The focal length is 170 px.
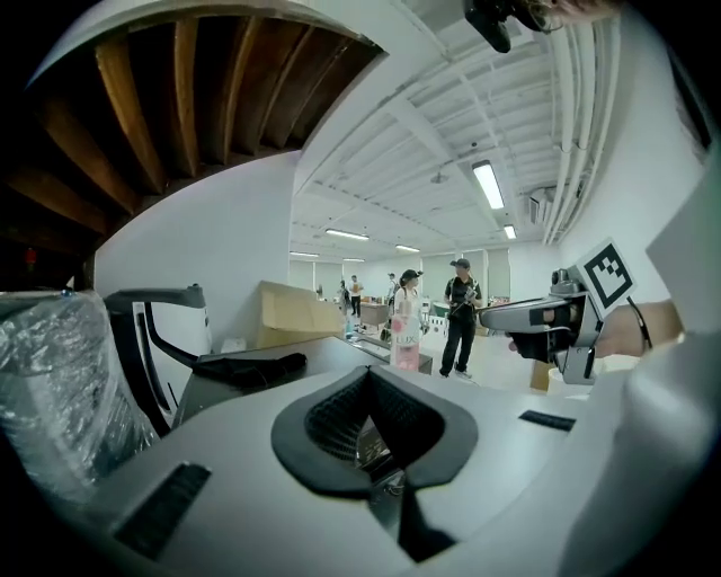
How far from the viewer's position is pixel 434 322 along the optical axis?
10.902ft

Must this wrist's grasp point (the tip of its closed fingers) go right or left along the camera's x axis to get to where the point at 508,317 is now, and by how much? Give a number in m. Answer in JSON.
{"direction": "right", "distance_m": 0.143}

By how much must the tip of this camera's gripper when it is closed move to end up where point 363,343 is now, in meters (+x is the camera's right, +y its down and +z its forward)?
(-0.008, 0.512, 1.492)

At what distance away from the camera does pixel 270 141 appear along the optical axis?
3.675 ft

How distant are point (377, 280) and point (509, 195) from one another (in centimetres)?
393.3

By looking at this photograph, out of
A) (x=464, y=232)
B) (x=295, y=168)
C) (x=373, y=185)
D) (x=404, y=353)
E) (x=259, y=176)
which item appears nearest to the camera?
(x=404, y=353)

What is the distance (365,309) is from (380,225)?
2.292 meters

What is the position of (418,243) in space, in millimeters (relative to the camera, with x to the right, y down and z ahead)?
(1673, -1258, 4929)

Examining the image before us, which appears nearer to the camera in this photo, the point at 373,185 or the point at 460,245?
the point at 373,185

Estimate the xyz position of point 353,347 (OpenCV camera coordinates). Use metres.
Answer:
(-0.042, 0.255, 0.668)

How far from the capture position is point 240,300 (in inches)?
49.54

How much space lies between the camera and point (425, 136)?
114.6cm

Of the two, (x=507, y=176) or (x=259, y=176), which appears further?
(x=507, y=176)

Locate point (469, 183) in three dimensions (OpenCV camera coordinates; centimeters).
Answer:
(131.4, -127.2, 171.7)

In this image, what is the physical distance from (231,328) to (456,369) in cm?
285.5

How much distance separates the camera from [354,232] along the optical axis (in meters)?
4.358

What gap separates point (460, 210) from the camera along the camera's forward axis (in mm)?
2849

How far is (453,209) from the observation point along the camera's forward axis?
2858mm

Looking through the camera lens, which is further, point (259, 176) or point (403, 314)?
point (259, 176)

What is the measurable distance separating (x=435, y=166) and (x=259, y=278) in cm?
232.8

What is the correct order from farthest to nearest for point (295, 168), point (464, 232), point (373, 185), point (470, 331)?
point (464, 232), point (373, 185), point (470, 331), point (295, 168)

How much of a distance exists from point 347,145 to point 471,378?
3407mm

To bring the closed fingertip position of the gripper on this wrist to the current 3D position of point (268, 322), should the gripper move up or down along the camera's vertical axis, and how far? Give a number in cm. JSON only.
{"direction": "down", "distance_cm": 15.1}

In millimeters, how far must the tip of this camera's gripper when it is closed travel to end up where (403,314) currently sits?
291

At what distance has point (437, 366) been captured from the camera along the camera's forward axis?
2521mm

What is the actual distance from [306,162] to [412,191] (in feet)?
5.538

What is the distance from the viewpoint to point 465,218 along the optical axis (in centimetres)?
316.6
